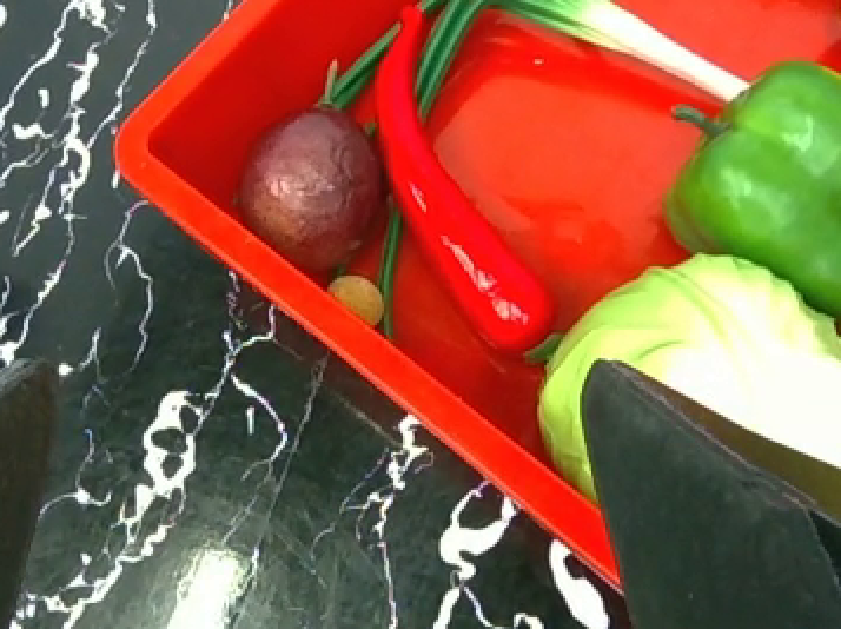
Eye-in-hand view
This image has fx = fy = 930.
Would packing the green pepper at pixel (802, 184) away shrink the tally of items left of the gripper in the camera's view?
no
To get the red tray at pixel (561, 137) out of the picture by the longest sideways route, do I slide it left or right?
left
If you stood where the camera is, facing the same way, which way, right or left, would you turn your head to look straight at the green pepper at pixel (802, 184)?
right
